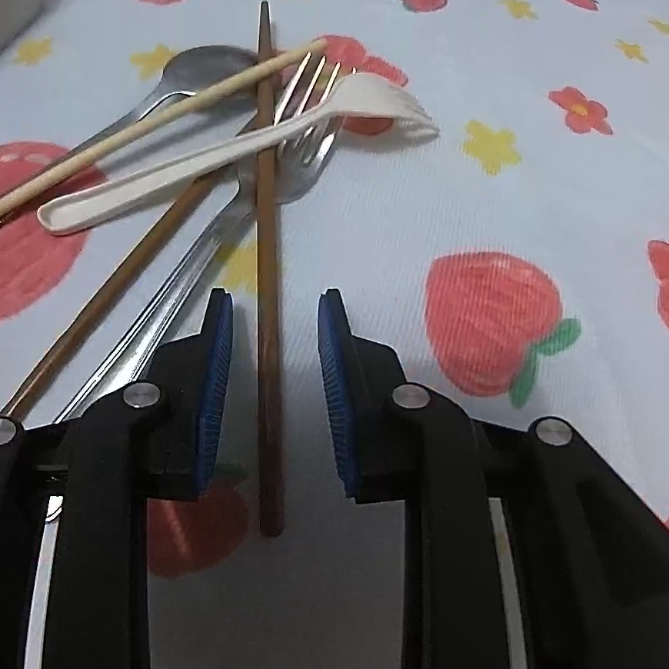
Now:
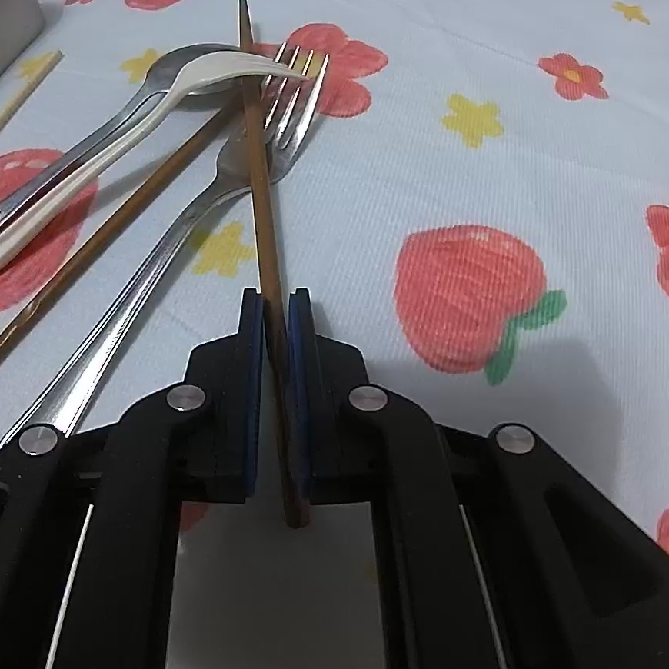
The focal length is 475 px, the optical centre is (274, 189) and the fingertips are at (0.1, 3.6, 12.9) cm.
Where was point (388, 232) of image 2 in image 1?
[416, 255]
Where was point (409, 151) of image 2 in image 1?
[433, 174]
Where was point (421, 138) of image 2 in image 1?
[442, 162]
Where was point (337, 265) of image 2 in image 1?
[368, 285]
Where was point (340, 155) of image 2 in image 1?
[365, 174]
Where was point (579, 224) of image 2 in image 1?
[589, 255]
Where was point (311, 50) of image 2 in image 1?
[336, 63]
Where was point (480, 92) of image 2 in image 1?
[497, 120]
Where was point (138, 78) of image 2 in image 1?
[152, 76]
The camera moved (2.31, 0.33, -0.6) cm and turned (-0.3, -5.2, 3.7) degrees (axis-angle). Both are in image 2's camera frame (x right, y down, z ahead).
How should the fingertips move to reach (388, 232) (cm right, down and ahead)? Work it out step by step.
Match in image 1: (416, 255)
Lens distortion: small
Without the rotation = (416, 255) rotated by (0.3, 5.2, -3.7) degrees = (468, 244)
Shift in x = 468 - 388 = 80 px
Pixels from centre = 468 - 274 = 194 px
Depth = (focal length * move right - pixels from centre * move ahead) / shift = (475 * 2.31 - 194 * (-0.6)) / 80 = (1097.25 - (-116.4)) / 80 = 1213.65 / 80 = 15.2 cm
Right of the camera = (x - centre x) * depth / focal length = (388 - 274) * 15.2 / 475 = 3.6 cm
Down from the camera = (y - centre y) * depth / focal length = (232 - 189) * 15.2 / 475 = 1.4 cm
From the fingertips = (right, down, depth) - fingertips = (3.6, 1.4, 15.2) - (0.1, 3.6, 12.9) = (3.5, -2.2, 2.3) cm
Would closing now pinch that exact spot? no
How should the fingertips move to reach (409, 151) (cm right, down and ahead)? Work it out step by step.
Match in image 1: (433, 174)
Lens distortion: small
Without the rotation = (433, 174) rotated by (0.3, 5.2, -3.7) degrees = (481, 159)
Shift in x = 481 - 409 = 72 px
Pixels from centre = 481 - 274 = 207 px
Depth = (focal length * move right - pixels from centre * move ahead) / shift = (475 * 2.31 - 207 * (-0.6)) / 72 = (1097.25 - (-124.2)) / 72 = 1221.45 / 72 = 17.0 cm
Right of the camera = (x - centre x) * depth / focal length = (409 - 274) * 17.0 / 475 = 4.8 cm
Down from the camera = (y - centre y) * depth / focal length = (151 - 189) * 17.0 / 475 = -1.4 cm
From the fingertips = (right, down, depth) - fingertips = (4.8, -1.4, 17.0) - (0.1, 3.6, 12.9) = (4.7, -5.0, 4.1) cm
Would closing now pinch that exact spot? no
